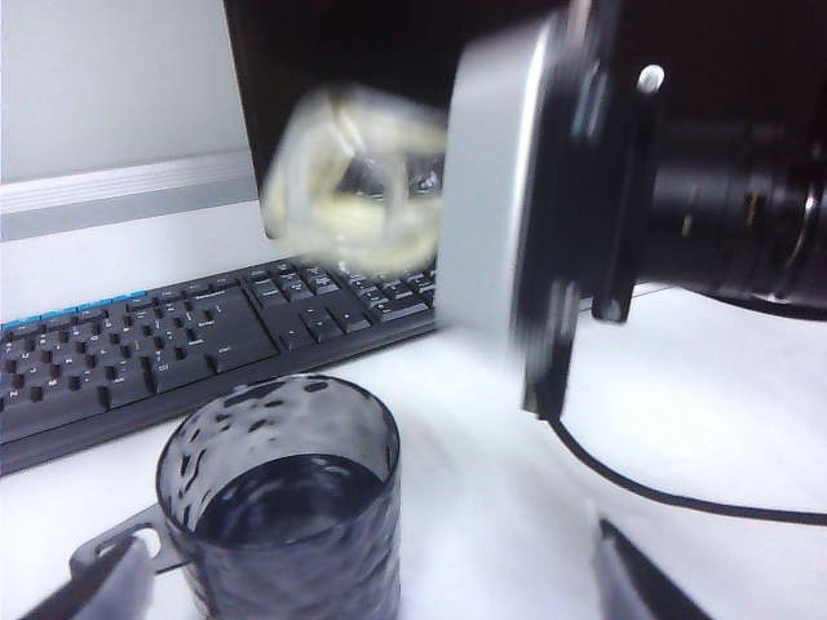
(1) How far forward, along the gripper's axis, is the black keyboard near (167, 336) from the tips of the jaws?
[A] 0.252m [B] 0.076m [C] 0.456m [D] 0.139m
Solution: A
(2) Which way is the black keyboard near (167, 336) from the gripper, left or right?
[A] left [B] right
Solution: A
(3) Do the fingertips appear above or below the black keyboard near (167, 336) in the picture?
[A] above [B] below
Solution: B
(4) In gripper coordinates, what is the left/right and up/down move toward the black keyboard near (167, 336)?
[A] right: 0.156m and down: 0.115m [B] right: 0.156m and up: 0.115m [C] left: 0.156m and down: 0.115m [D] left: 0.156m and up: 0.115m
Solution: C
